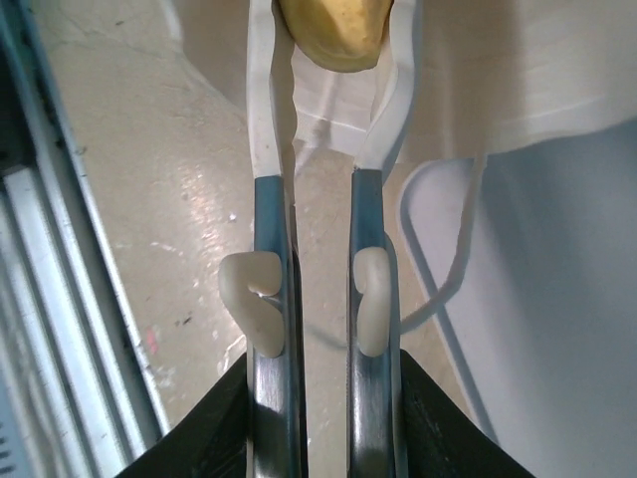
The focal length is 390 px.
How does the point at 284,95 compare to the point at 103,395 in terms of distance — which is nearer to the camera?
the point at 284,95

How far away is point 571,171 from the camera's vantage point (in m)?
0.22

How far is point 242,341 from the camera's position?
10.03 inches

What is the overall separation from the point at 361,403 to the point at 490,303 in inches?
7.16

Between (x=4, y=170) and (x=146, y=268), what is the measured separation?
0.13 metres

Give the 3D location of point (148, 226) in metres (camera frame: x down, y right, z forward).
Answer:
(-0.007, -0.115, 0.263)

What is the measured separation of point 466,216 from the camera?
232 mm

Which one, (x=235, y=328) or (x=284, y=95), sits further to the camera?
(x=235, y=328)

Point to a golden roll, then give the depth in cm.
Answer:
[333,25], 11.2 cm

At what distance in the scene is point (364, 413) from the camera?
75 mm

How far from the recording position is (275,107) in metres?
0.10

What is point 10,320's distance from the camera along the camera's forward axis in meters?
0.28

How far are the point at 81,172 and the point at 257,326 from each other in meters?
0.26

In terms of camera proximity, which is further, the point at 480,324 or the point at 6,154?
the point at 6,154

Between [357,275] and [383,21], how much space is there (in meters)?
0.07

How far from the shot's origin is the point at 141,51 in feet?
0.86

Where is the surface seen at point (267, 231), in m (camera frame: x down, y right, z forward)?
(-0.001, -0.011, 0.087)

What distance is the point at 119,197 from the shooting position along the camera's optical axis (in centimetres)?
26.6
